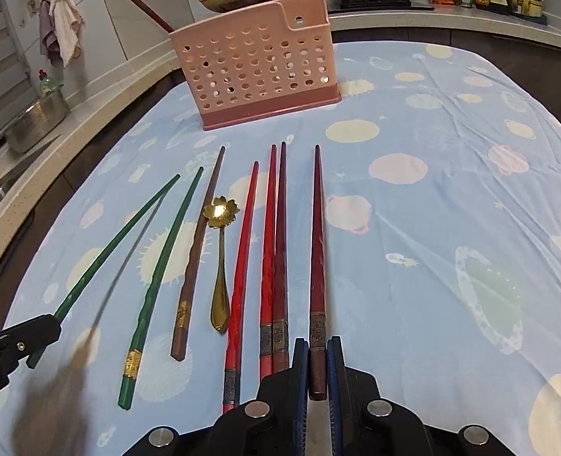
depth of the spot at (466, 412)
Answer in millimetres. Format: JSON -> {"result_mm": 105}
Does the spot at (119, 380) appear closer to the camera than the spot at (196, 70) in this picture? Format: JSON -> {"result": true}
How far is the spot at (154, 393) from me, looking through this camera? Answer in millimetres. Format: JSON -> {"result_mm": 155}
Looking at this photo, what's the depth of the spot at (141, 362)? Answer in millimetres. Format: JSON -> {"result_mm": 172}
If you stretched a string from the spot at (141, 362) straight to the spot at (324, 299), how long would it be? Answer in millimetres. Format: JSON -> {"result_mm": 124}
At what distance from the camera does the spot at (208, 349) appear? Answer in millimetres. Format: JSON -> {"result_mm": 168}
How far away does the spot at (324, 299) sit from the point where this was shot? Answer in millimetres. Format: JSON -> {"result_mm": 173}
